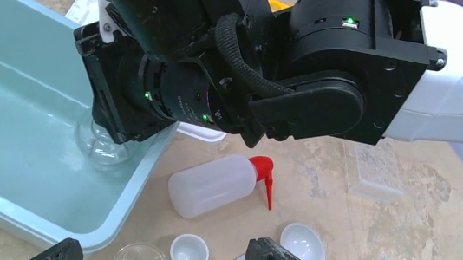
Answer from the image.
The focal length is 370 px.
Q: Would packing the red cap at <261, 162> away shrink the tally of items left of the gripper in the camera's view?
1: yes
2: no
A: 2
Q: Would you agree or disagree that, from the camera's view, the red cap at <261, 162> is not on the gripper's left?
1: agree
2: disagree
A: 1
